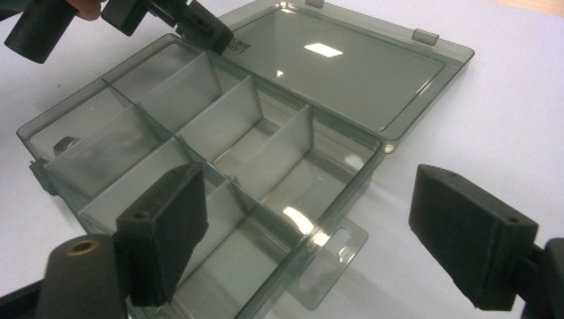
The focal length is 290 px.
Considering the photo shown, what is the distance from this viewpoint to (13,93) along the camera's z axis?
283mm

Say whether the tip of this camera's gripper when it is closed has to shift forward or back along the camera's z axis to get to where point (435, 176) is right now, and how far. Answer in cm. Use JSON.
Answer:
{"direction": "back", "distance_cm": 2.6}

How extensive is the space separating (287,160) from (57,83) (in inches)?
10.25

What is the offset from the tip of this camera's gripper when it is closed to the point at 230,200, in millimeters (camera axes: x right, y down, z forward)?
(-36, 13, 42)

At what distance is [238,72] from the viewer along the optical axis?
0.199 metres

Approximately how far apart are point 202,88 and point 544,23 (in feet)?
0.950

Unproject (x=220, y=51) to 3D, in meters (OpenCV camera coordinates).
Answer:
(-0.050, -0.090, 0.236)

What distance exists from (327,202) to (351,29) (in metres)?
0.178

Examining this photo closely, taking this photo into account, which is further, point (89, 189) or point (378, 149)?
point (89, 189)

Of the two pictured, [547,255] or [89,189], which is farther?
[89,189]

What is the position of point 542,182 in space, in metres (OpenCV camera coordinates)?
(0.153, 0.013, 0.168)

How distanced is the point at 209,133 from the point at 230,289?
95 mm

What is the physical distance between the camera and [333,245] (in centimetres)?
12.6

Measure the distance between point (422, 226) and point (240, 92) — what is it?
0.138m

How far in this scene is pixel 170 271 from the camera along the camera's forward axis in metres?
0.072

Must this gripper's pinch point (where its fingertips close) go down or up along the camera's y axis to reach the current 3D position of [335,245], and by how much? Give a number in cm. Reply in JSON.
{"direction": "down", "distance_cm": 2.9}

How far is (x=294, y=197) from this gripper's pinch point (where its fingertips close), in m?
0.070

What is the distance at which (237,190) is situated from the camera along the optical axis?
0.487 feet

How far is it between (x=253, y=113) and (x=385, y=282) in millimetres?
136

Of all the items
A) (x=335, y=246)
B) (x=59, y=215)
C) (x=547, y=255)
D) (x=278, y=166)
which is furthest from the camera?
(x=59, y=215)

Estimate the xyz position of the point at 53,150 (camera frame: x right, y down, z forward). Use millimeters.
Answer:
(-162, -7, 204)

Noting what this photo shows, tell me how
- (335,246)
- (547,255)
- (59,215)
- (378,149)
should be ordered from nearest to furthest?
(547,255) < (335,246) < (378,149) < (59,215)

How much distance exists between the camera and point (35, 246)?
0.187m

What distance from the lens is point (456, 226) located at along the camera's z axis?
77mm

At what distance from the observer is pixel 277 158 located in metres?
0.171

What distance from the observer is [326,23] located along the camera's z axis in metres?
0.279

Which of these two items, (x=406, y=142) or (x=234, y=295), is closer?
(x=234, y=295)
